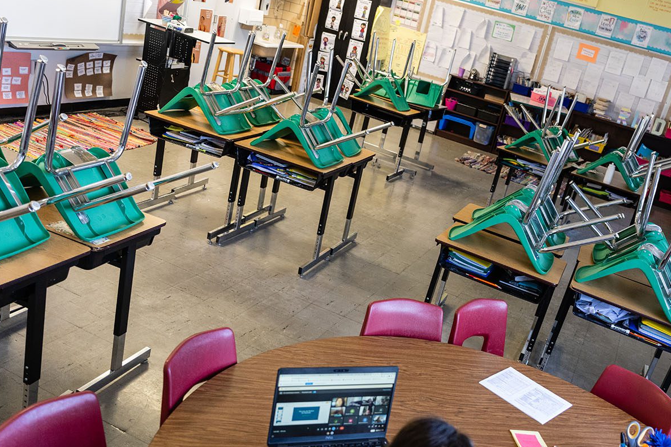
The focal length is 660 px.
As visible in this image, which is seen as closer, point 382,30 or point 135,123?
point 135,123

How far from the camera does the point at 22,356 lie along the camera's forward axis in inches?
138

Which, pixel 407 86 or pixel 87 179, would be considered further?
pixel 407 86

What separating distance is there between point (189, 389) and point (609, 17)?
9230 millimetres

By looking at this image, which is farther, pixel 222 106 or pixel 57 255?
pixel 222 106

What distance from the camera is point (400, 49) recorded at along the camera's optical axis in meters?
10.8

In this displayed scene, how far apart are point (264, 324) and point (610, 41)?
25.3 ft

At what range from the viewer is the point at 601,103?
9594mm

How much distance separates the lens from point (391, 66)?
945 cm

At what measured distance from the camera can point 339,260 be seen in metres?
5.36

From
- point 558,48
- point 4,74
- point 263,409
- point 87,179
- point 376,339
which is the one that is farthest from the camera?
point 558,48

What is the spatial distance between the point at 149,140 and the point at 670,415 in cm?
582

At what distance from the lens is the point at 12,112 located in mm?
6906

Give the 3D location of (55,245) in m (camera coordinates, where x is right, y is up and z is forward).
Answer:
(-1.14, -0.09, 2.85)

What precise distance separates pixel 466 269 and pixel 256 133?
7.36 ft

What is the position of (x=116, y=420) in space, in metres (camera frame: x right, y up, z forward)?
(-1.02, -0.92, 3.17)

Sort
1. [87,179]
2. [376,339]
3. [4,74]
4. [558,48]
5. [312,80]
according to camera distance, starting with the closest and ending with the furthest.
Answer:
[376,339], [87,179], [312,80], [4,74], [558,48]

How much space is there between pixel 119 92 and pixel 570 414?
7047 millimetres

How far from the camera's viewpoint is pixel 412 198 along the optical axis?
7240 millimetres

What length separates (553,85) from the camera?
9954mm

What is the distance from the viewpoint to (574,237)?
7063 mm

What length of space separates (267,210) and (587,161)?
4.94 m

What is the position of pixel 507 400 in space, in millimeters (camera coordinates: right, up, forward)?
(647, -664, 2401)
